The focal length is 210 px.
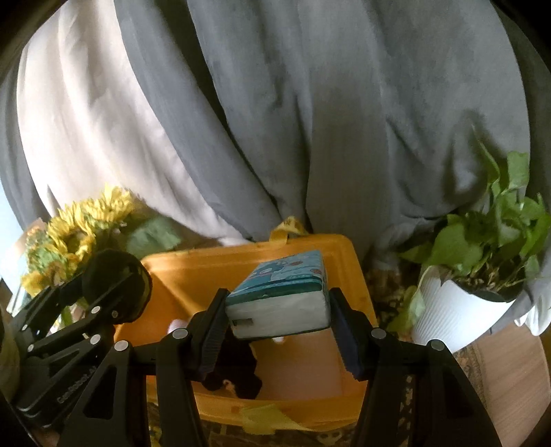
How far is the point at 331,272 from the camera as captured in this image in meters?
0.24

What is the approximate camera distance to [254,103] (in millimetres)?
208

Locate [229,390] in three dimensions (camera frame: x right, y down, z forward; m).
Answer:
(-0.061, 0.189, 0.205)

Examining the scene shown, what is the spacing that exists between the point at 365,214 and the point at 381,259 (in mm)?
124

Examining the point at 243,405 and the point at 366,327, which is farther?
the point at 243,405

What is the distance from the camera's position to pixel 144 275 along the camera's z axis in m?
0.14

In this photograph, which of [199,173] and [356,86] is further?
[199,173]

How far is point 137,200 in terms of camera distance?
0.968ft

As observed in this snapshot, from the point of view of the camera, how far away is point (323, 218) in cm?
27.5

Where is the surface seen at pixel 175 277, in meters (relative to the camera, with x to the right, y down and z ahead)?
(-0.150, 0.060, 0.279)

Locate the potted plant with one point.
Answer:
[482,261]

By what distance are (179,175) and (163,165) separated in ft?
0.12

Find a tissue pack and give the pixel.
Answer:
(279,296)

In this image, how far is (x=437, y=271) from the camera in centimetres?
15.7

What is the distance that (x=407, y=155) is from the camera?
0.26 m

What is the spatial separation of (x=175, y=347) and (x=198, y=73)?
277mm

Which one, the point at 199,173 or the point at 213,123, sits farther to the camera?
the point at 199,173

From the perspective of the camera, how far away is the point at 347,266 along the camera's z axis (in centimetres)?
20.7

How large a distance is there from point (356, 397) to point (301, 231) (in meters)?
0.18
